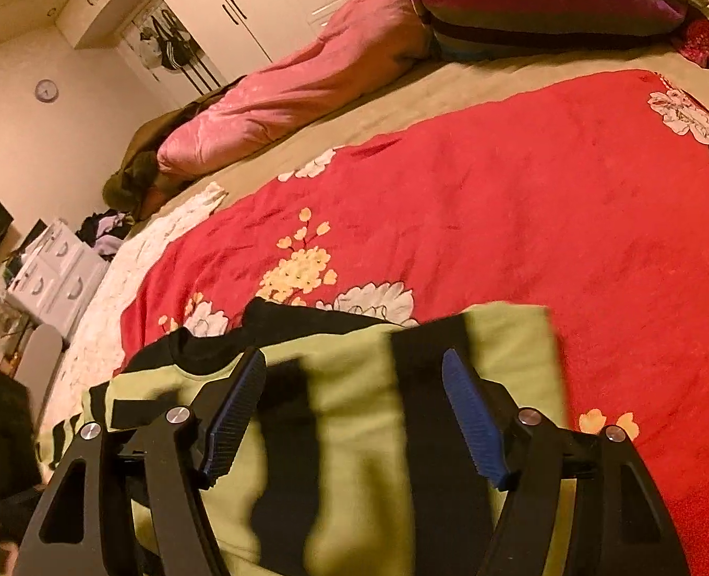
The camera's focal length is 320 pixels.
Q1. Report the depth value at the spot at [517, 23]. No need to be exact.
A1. approximately 13 in

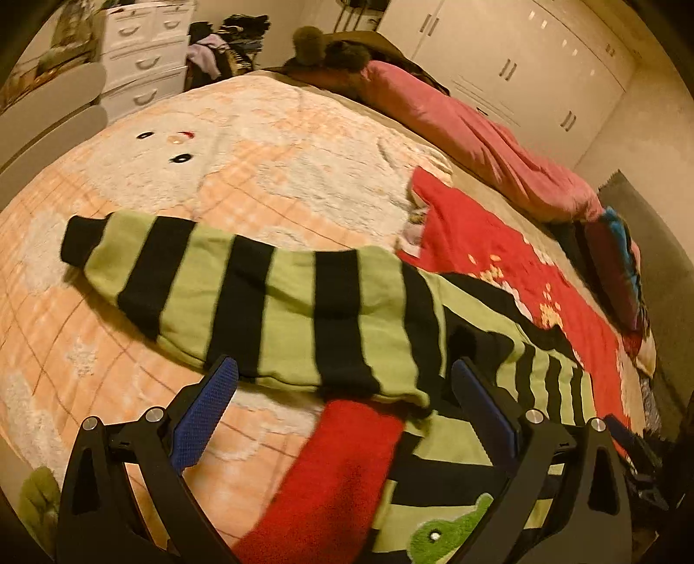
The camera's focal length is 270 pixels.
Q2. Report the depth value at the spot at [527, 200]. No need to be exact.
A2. approximately 26 in

